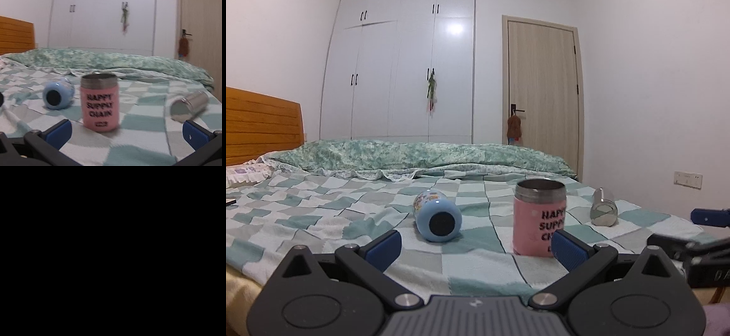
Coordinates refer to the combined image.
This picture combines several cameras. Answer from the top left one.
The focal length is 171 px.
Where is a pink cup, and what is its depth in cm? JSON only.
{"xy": [100, 103], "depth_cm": 32.7}
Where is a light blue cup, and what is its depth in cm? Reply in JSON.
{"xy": [57, 95], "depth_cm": 44.5}
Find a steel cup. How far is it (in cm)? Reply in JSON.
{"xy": [189, 105], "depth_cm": 39.8}
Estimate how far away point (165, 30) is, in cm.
227.8
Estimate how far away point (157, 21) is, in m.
2.28
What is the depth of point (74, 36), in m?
2.53
